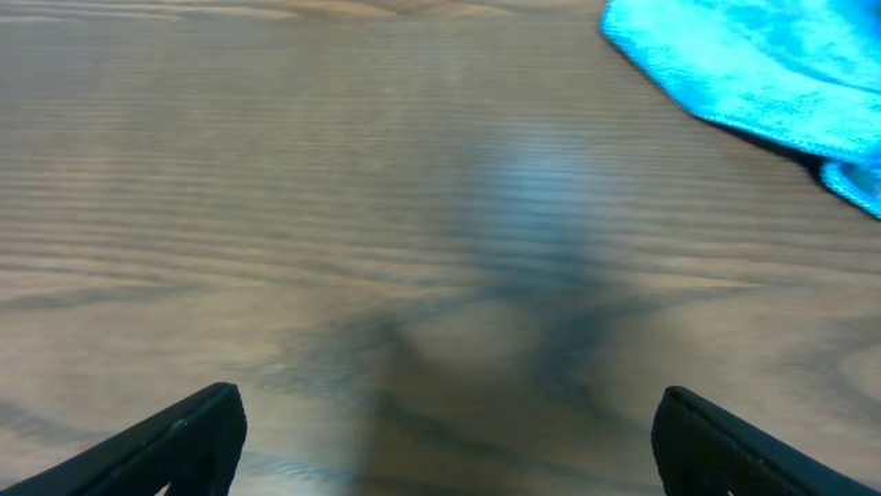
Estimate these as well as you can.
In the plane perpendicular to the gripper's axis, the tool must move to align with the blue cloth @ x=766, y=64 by 18.0 centimeters right and 5.6 centimeters up.
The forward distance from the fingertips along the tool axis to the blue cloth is 19.7 centimeters.
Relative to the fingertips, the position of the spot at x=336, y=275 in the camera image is higher.
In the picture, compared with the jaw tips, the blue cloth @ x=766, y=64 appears higher.
